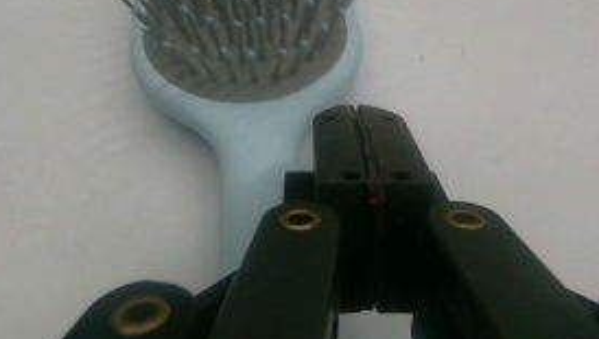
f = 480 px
Q1. closer one? the surface at (302, 189) / the surface at (484, 313)
A1. The surface at (484, 313)

Q2. distance camera the surface at (304, 246)
A2. Approx. 74 mm

Q3. Depth reading at the surface at (370, 184)?
A3. Approx. 92 mm

Q4. I'm wondering how far the surface at (302, 189) is from the surface at (304, 246).
A4. Approx. 29 mm

